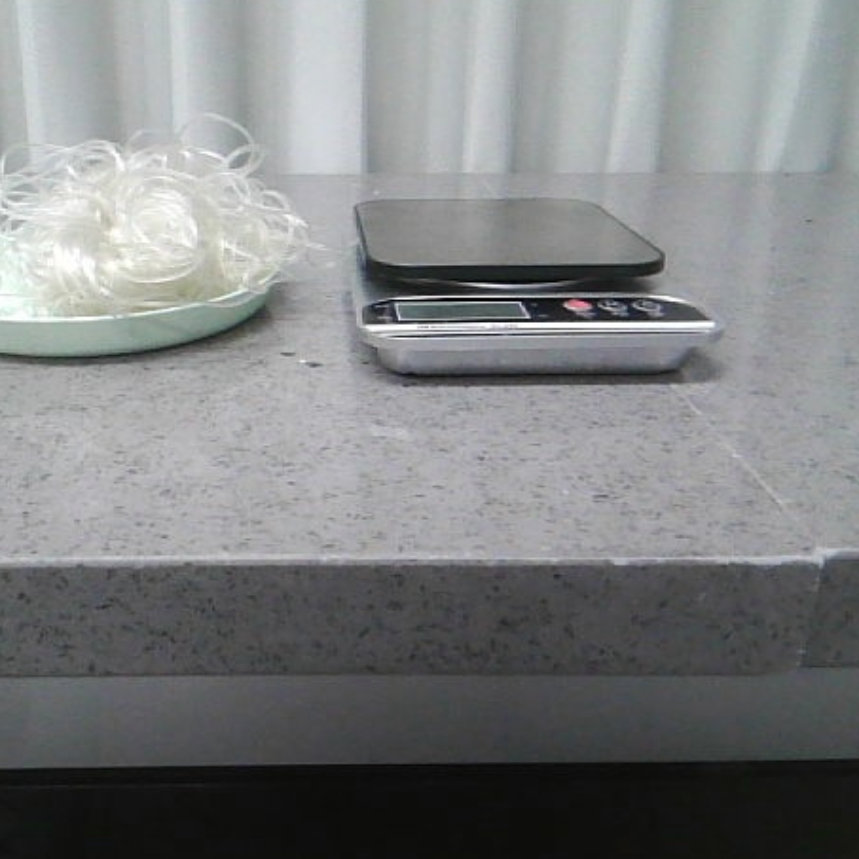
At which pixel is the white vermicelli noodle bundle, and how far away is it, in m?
(181, 215), 0.396 m
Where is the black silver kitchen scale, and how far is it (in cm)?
(452, 287), 42.0 cm
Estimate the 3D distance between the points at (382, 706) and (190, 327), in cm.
18.7
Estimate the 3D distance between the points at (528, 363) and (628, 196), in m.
0.55
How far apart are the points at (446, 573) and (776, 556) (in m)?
0.09
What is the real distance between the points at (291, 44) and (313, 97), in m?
0.05
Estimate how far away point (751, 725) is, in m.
0.30
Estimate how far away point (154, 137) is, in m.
0.91
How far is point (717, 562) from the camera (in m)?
0.26
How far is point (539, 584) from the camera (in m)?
0.26
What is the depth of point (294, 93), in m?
0.85
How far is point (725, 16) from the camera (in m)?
0.86
